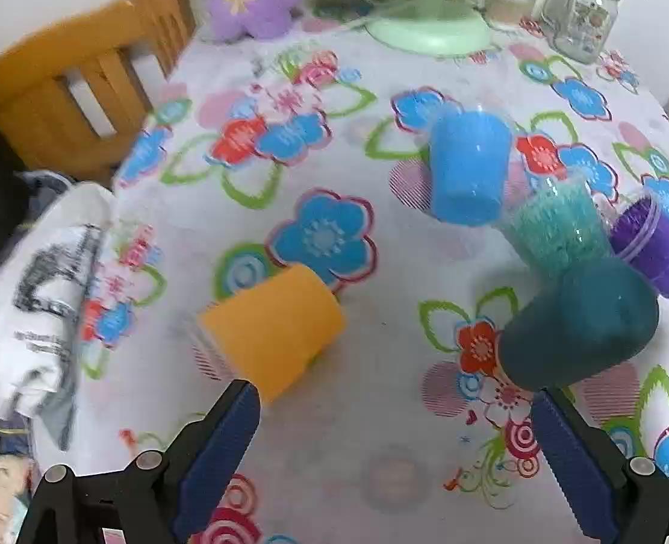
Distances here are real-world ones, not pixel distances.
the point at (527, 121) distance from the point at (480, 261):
19.1 cm
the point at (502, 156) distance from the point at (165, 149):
32.8 cm
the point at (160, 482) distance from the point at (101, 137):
83.7 cm
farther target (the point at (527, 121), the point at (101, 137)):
The point at (101, 137)
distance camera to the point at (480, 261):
26.8 cm
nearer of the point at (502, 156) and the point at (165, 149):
The point at (502, 156)
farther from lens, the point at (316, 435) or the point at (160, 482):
The point at (316, 435)
